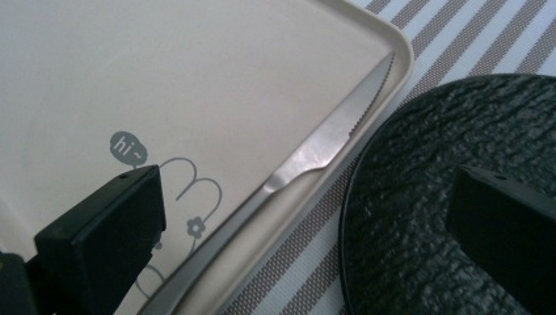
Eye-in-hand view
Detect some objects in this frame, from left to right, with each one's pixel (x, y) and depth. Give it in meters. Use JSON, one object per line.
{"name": "beige tray", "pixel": [219, 95], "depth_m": 0.200}
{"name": "silver table knife", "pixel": [317, 150], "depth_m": 0.180}
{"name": "black textured plate", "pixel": [399, 255], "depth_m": 0.144}

